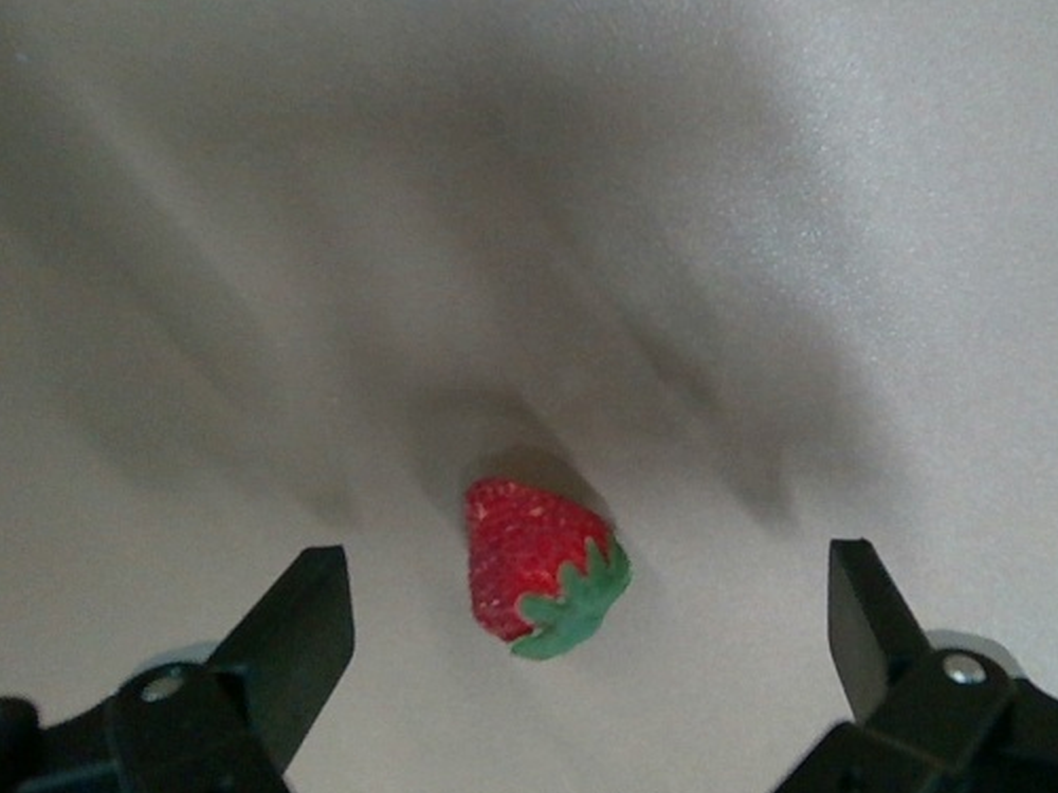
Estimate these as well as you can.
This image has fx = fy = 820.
Question: Could you tell me whether the strawberry located at (549, 567) would fit into a gap 18 mm wide? Answer yes or no.
Answer: No

